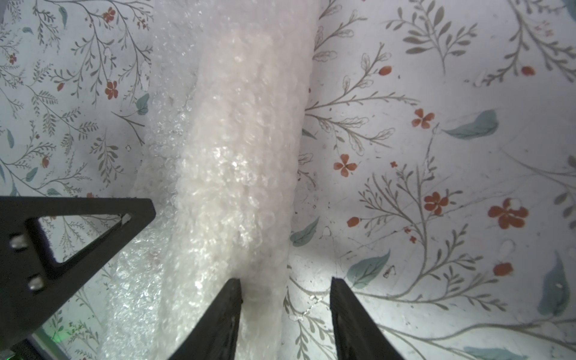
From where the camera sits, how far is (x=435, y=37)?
129mm

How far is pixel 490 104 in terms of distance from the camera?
12.0cm

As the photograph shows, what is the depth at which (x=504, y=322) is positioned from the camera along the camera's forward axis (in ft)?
0.37

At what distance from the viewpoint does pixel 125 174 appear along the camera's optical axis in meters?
0.19

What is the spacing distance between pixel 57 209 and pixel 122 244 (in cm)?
3.5

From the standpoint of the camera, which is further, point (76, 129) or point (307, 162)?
point (76, 129)

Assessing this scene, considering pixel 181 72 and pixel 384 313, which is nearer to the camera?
pixel 384 313

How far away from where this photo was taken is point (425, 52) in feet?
0.43

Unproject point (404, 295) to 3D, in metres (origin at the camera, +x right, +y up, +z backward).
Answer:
(0.075, -0.070, -0.127)

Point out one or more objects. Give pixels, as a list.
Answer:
- thick whitish tube [243,140]

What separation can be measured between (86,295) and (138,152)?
0.14 meters

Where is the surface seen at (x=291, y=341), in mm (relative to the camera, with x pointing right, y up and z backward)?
(4, -110, -143)

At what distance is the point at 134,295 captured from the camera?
0.18m

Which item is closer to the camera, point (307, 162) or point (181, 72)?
point (307, 162)

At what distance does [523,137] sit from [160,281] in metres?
0.27

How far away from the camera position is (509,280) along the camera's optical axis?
11.3cm

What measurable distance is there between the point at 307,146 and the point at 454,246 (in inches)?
4.24

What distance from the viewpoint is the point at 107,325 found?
0.19m
